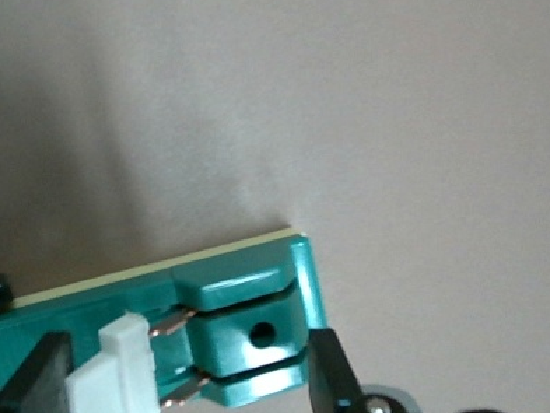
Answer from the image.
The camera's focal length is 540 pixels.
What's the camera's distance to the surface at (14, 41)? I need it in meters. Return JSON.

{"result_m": 0.188}

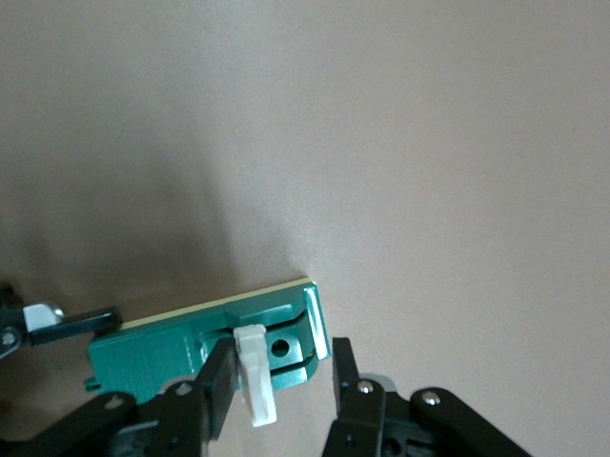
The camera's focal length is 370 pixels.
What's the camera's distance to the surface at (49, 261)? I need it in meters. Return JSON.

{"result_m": 0.200}

